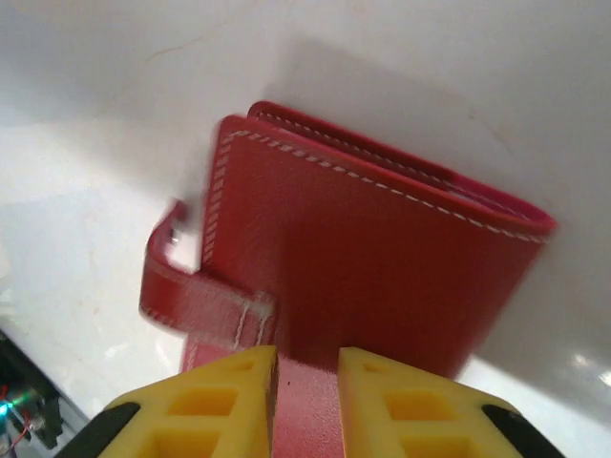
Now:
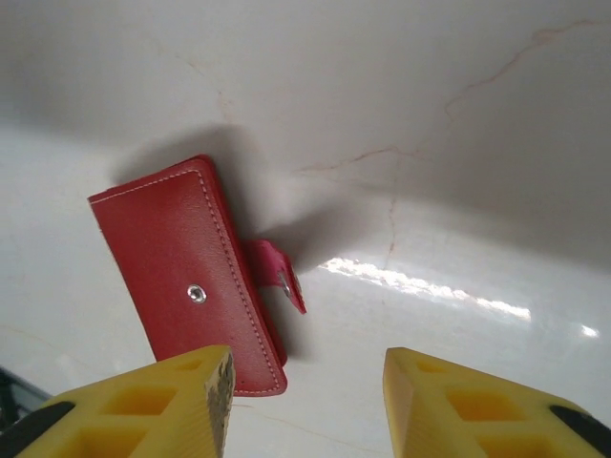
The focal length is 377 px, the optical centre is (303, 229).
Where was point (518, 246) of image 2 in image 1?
out of view
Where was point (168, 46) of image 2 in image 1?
[457, 95]
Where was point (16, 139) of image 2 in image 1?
[123, 156]
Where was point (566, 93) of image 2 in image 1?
out of view
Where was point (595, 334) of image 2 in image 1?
out of view
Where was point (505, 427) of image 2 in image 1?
on the gripper
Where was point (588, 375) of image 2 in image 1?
out of view
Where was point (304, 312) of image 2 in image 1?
out of view
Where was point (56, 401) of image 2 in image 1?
on the gripper
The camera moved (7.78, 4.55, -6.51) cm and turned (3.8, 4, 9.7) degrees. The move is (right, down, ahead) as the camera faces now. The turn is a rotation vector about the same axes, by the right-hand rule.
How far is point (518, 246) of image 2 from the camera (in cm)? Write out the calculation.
Same point in image 1: out of view, so can't triangulate
Depth by eye ≈ 11.8 cm
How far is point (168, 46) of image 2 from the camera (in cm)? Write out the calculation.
Same point in image 1: (457, 95)
Lens distortion: small
Corrected for the turn = (457, 95) rotated by (-3.8, -4, -9.7) degrees = (403, 105)
Parallax in x = 403 - 168 = 235 px
Pixels from centre = 403 - 303 = 100 px
Depth = (focal length × move right - pixels from centre × move ahead) / parallax = (377 × 7.78 - 100 × (-6.51)) / 235 = (2933.06 - (-651)) / 235 = 3584.06 / 235 = 15.3 cm
